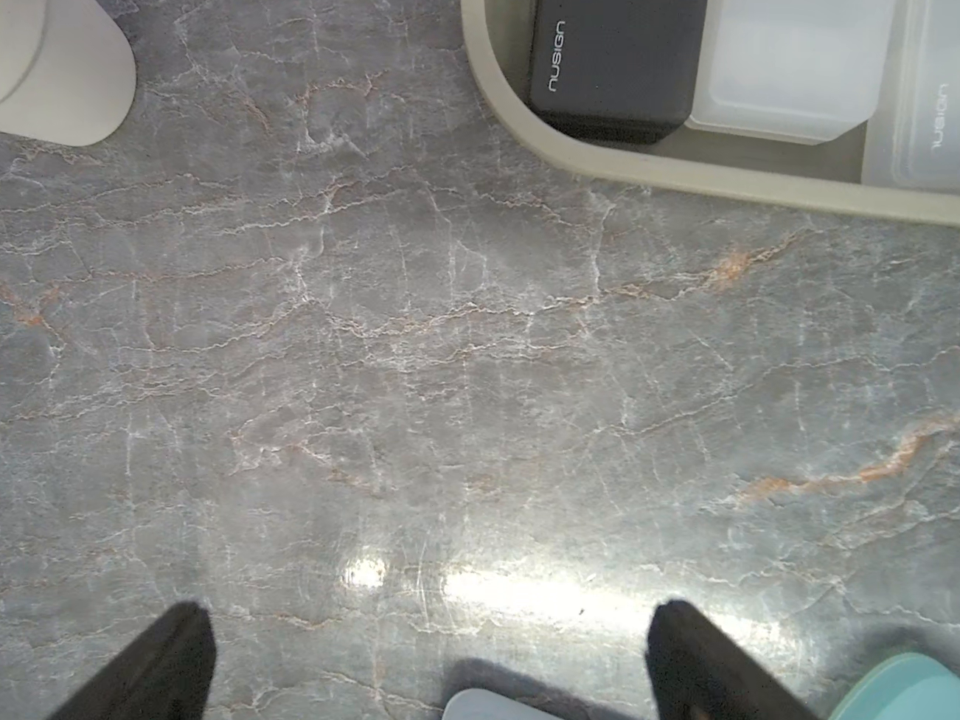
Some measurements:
- Find the left/right offset of the small succulent pot @ column 38, row 80 relative to the tips of the gripper.
- Left by 15.7 cm
- Up or down, going by the wrist camera, to point the end effector at the small succulent pot @ column 38, row 80?
- Up
- Compute the distance along the gripper's forward axis from the finger tips to the small succulent pot @ column 38, row 80.
- ~16.6 cm
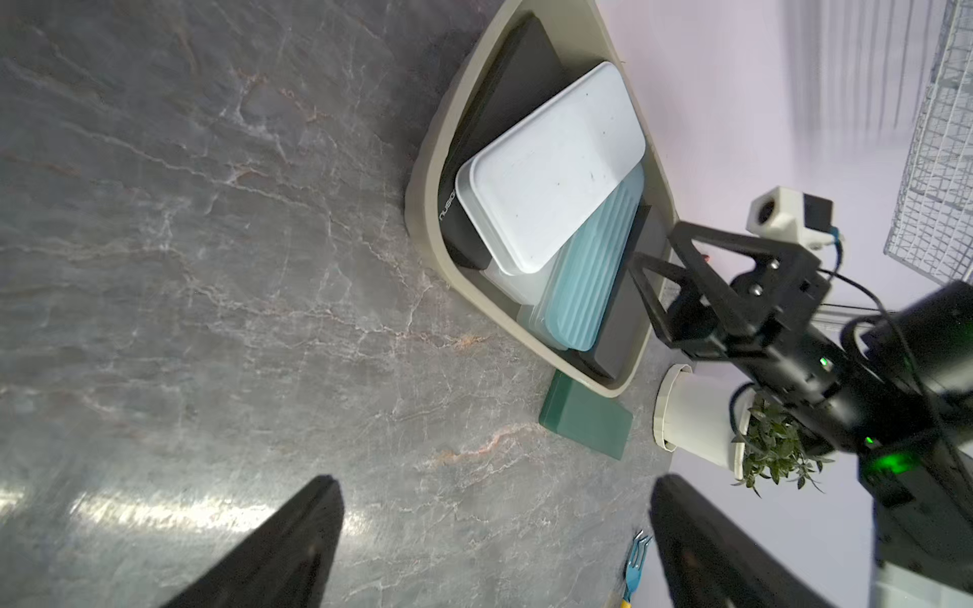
- Find the left/right offset of the green case @ column 586, row 416 relative to the tips of the gripper.
- Right by 11.8 cm
- Compute the distance along the gripper's forward axis from the finger tips to the green case @ column 586, row 416.
- ~25.1 cm
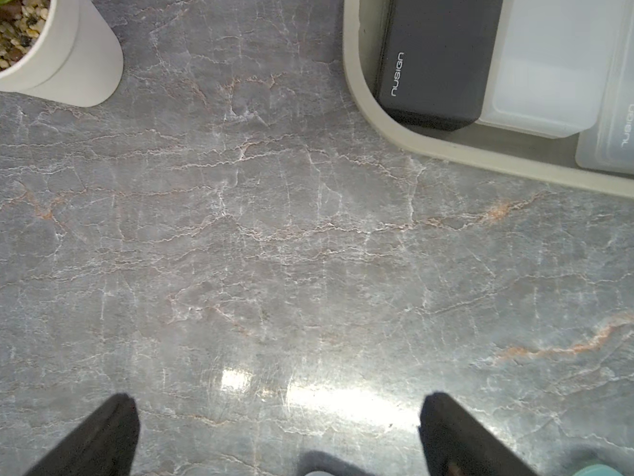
- Find the left/right offset of the small succulent pot @ column 69, row 70 relative to the tips of the gripper.
- Left by 13.1 cm
- Compute the distance along the gripper's forward axis from the finger tips to the small succulent pot @ column 69, row 70.
- ~16.6 cm
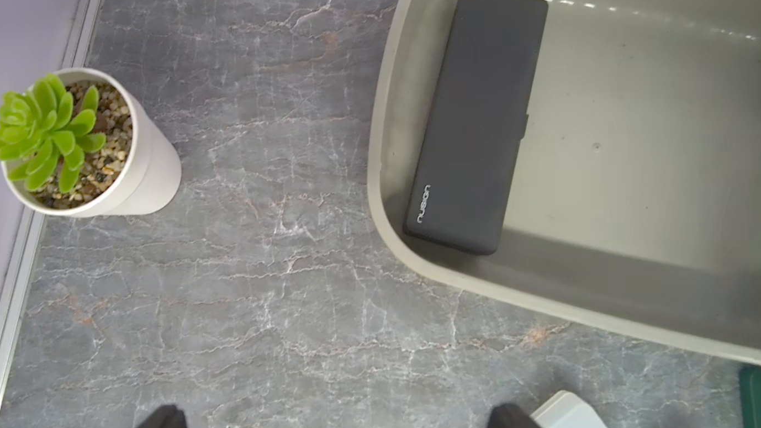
- Find the left/right offset of the small succulent pot @ column 128, row 168 relative to the tips of the gripper.
- Left by 12.7 cm
- Compute the distance along the gripper's forward axis from the finger tips to the small succulent pot @ column 128, row 168.
- ~16.0 cm
